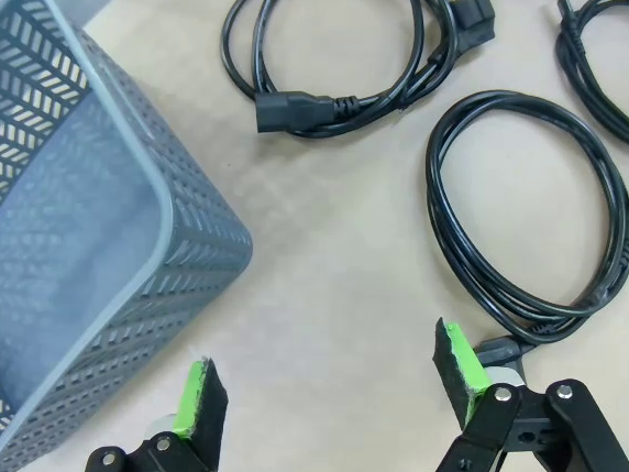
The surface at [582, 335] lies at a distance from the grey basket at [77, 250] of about 36.2 centimeters.
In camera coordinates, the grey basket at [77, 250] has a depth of 26.5 centimeters.
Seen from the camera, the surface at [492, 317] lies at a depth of 22.6 centimeters.
